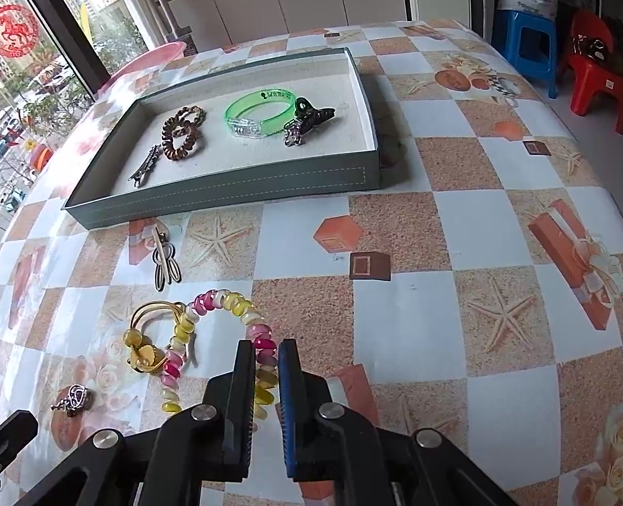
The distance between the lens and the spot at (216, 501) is 13 cm.
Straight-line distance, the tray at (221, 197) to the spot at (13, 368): 26 cm.
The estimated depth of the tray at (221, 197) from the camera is 24 cm.
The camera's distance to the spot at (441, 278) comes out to 18 cm.
